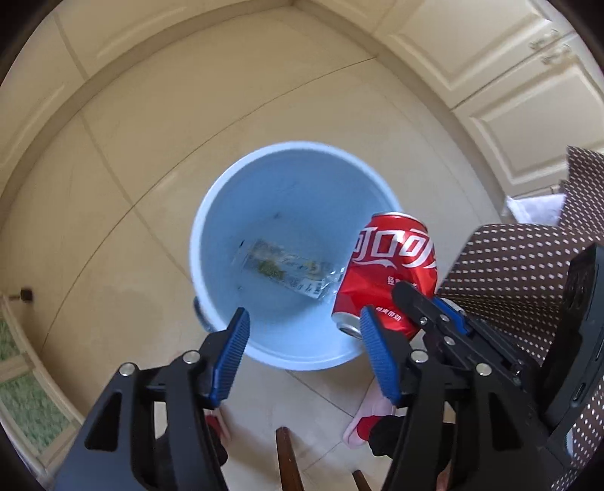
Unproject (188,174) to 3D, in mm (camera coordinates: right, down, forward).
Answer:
(-253, -170, 445)

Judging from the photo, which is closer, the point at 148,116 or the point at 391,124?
the point at 148,116

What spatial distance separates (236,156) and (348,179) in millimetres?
311

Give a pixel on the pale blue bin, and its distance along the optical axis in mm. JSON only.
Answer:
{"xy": [227, 210], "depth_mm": 281}

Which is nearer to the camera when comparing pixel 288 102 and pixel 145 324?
pixel 145 324

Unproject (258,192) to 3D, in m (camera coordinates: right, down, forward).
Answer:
(-0.065, -0.086, 0.320)

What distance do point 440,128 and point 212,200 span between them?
2.849 ft

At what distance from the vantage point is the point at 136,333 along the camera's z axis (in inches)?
15.09

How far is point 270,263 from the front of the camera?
1.350 ft

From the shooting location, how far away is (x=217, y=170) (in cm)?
46.4

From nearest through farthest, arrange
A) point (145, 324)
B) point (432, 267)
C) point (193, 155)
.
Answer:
point (432, 267) → point (145, 324) → point (193, 155)

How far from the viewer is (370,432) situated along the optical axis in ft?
1.306

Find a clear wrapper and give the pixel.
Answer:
[284,269]

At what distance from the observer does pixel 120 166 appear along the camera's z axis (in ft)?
1.299

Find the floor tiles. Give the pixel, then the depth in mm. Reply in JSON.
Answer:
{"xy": [132, 170], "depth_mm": 406}

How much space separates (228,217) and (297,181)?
0.109 m

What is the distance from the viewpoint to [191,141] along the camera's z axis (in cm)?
45.3

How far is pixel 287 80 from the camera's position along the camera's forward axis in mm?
534

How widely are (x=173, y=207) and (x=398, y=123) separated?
686 millimetres

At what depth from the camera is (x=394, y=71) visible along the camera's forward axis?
634 millimetres
